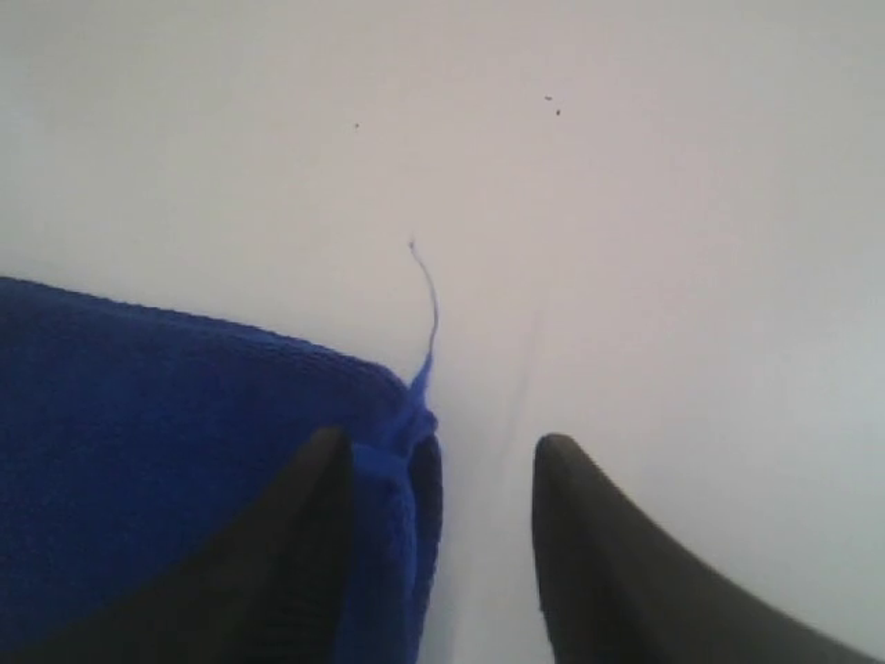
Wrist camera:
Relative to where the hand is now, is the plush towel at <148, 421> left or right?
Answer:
left
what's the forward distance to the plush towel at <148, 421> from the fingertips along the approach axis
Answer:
around 39 mm
